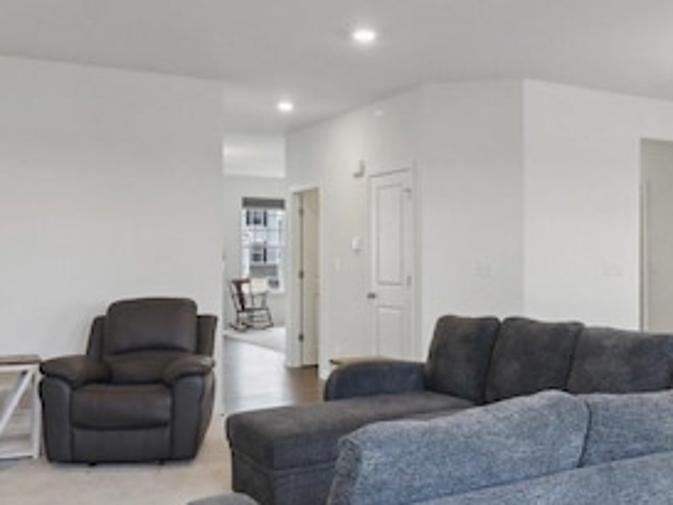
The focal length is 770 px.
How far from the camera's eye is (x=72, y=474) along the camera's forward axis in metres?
4.60

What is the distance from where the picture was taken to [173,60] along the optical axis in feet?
19.2

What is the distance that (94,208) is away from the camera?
6.04 metres

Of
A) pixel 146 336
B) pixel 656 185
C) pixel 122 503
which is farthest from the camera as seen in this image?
pixel 656 185

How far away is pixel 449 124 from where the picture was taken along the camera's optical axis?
6442mm

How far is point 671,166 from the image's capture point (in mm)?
7657

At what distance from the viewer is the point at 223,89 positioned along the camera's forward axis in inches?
262

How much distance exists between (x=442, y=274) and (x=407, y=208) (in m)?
0.67

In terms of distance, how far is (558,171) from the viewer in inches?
249

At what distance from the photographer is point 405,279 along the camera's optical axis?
22.1 ft

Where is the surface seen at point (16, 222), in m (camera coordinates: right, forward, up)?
(-2.27, 5.82, 0.21)

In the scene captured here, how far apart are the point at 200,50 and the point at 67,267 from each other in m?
1.89

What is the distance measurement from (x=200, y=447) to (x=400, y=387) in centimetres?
148

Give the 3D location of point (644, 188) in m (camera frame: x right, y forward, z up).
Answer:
(3.23, 7.80, 0.67)

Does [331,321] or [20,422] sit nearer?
[20,422]

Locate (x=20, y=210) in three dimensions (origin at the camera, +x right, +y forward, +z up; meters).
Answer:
(-2.24, 5.84, 0.30)

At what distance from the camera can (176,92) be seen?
20.8ft

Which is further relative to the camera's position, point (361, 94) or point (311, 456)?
point (361, 94)

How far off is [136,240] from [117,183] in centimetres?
45

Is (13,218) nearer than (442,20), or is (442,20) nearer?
(442,20)

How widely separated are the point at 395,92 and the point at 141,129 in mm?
2159

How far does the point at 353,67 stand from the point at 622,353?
133 inches

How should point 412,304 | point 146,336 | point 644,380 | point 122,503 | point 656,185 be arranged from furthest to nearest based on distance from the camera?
point 656,185, point 412,304, point 146,336, point 122,503, point 644,380
